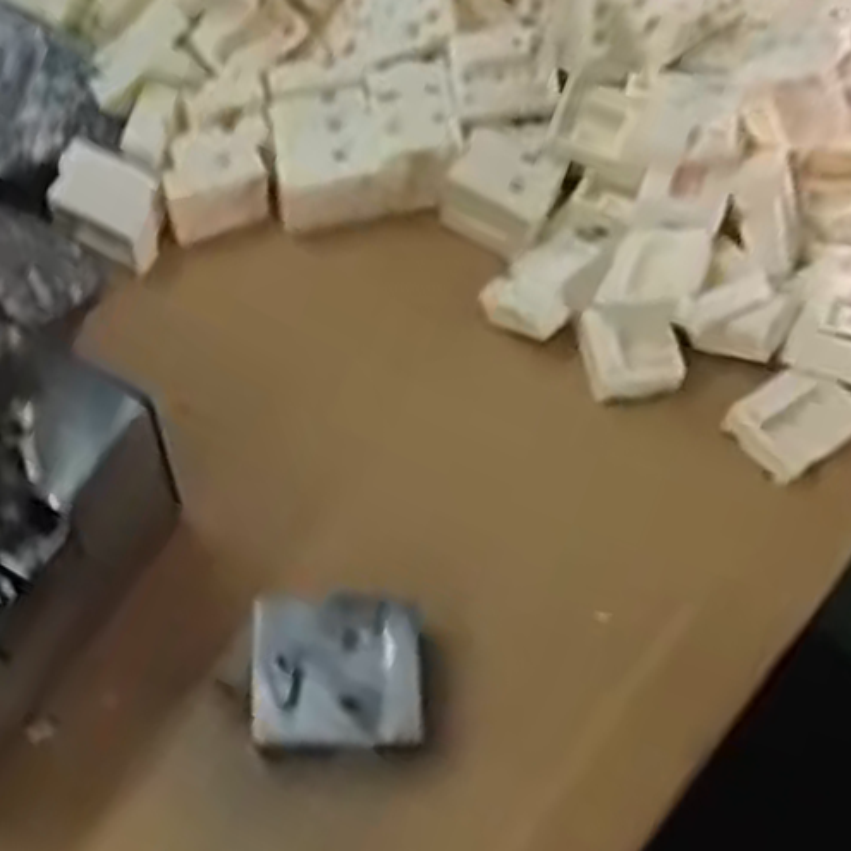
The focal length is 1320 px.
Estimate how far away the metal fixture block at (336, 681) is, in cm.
39.9
